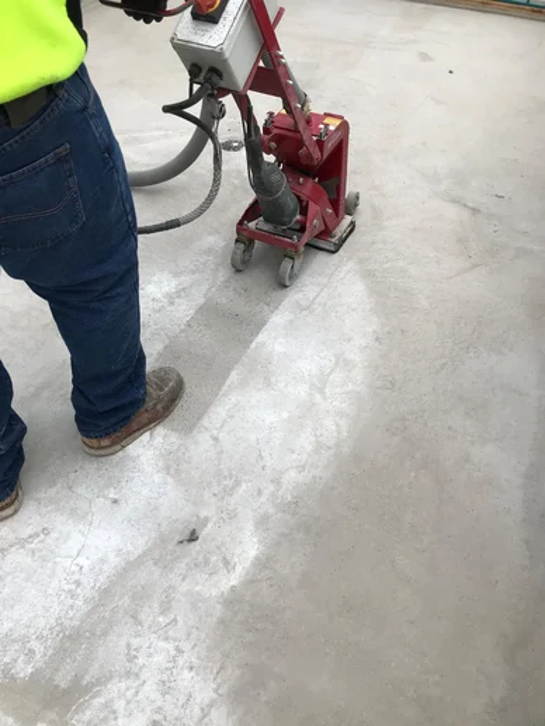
How far back from the lens is the brown work boot at pixel (145, 416)?
Answer:
2.07 m.
